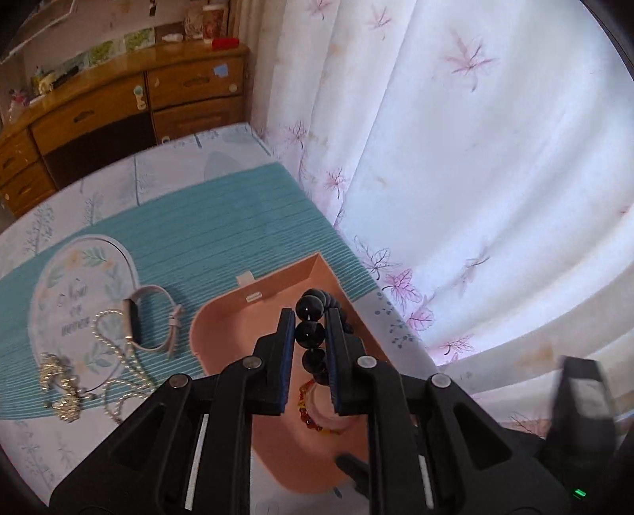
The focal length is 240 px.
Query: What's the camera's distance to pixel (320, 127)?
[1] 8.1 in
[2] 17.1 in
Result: 2
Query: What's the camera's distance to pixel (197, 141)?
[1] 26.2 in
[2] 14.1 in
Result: 2
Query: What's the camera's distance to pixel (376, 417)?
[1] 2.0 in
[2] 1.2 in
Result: 1
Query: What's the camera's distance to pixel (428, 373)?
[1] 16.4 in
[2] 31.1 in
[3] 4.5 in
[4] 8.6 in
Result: 4
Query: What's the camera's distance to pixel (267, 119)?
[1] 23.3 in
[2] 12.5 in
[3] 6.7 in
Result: 1
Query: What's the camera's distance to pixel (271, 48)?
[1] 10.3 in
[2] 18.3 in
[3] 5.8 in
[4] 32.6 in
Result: 2
